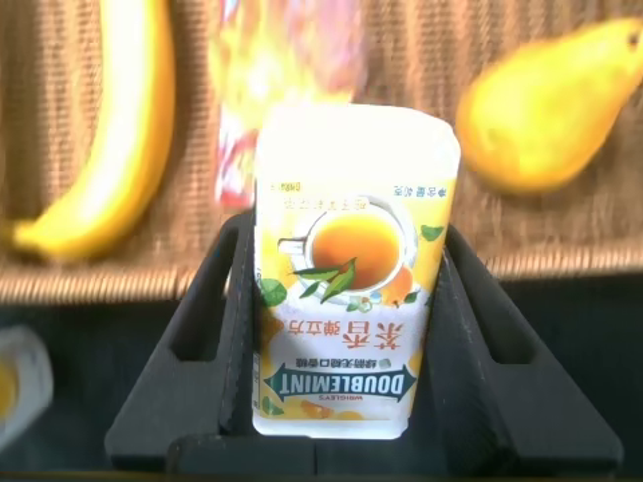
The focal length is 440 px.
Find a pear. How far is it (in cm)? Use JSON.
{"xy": [545, 114], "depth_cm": 18.3}
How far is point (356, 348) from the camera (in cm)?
9.9
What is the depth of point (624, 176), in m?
0.244
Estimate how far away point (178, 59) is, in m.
0.254
